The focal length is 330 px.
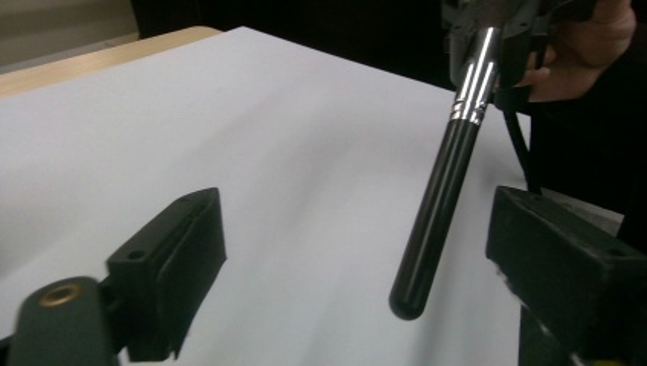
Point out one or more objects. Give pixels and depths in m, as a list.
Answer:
- brush [443, 189]: 0.115 m

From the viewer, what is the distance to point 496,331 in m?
0.210

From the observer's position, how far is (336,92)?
0.444 meters

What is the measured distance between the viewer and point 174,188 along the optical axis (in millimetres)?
267

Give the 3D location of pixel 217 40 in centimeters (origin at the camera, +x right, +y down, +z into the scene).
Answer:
(-17.1, -23.0, 53.0)

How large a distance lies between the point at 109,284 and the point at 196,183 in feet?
0.730

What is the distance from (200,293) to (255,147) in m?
0.253

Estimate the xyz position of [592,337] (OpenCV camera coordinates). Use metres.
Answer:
(0.051, 0.029, 0.062)

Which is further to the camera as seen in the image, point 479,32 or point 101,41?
point 101,41

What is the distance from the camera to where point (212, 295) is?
203 millimetres

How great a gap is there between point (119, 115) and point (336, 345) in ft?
1.002

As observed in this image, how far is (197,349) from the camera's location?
177 mm

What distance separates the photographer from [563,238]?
0.070 meters

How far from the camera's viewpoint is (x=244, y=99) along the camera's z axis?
393 millimetres

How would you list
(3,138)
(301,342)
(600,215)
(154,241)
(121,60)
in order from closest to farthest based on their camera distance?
(154,241) → (301,342) → (3,138) → (121,60) → (600,215)

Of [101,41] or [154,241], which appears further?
[101,41]

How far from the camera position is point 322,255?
0.237 meters

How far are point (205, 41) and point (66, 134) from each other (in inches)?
11.36
